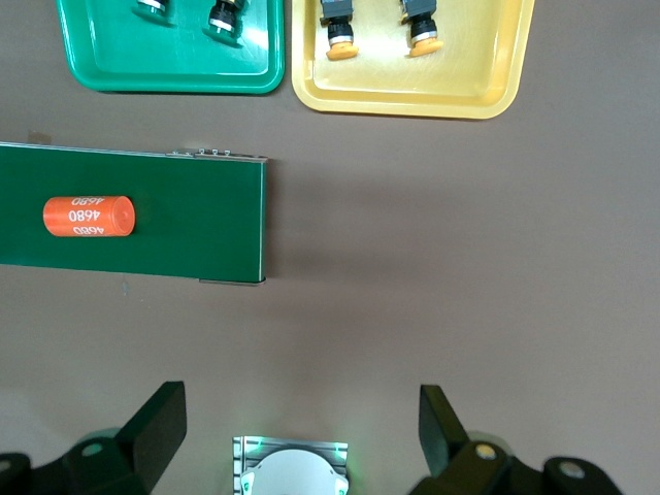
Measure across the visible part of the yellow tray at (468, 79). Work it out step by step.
Physical size ≈ 26.4 cm
Opposite edges: (293, 59), (523, 59)
Size in the image = 523 − 293 = 230 px
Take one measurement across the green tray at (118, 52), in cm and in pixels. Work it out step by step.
Physical size ≈ 25.2 cm
Opposite edges: (65, 46), (284, 46)
Size in the image = 284 − 65 = 219 px
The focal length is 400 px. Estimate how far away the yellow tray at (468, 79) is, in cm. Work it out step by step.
Depth = focal length × physical size / size in the image = 400 × 26.4 / 230 = 45.9 cm
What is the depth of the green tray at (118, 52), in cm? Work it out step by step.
Depth = focal length × physical size / size in the image = 400 × 25.2 / 219 = 46.0 cm
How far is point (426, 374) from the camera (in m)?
0.632
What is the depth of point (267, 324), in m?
0.604
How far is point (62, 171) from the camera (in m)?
0.461
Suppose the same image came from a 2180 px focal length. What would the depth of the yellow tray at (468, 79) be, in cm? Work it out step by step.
Depth = focal length × physical size / size in the image = 2180 × 26.4 / 230 = 250.2 cm
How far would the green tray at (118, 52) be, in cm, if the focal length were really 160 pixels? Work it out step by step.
Depth = focal length × physical size / size in the image = 160 × 25.2 / 219 = 18.4 cm
